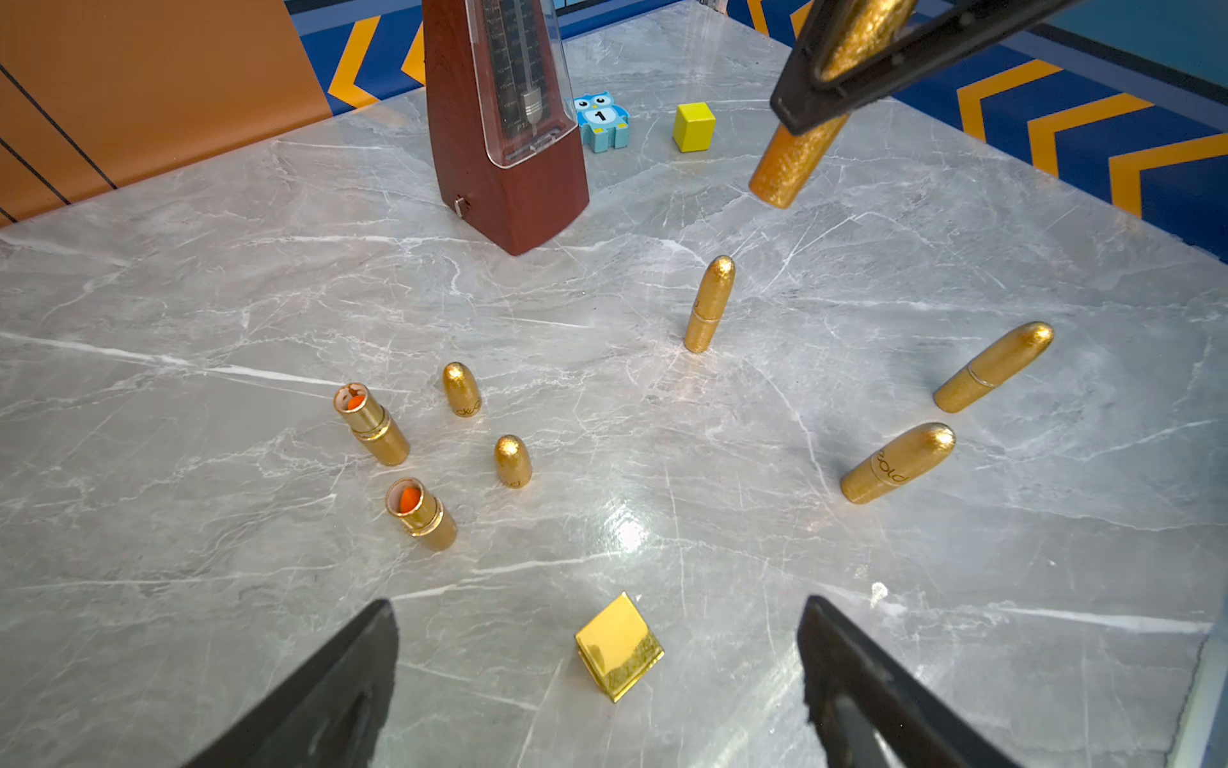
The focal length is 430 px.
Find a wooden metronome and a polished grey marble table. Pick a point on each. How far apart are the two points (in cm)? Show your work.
Wooden metronome: at (513, 178), depth ~ 30.3 cm
Polished grey marble table: at (200, 333), depth ~ 29.5 cm
Gap in the image plane ~ 23.6 cm
Depth gap = 30.3 - 29.5 = 0.8 cm
Distance = sqrt(gap in the image plane**2 + depth gap**2) = sqrt(23.6**2 + 0.8**2) = 23.6 cm
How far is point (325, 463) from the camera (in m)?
0.252
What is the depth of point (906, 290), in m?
0.345
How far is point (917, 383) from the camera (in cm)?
29.9
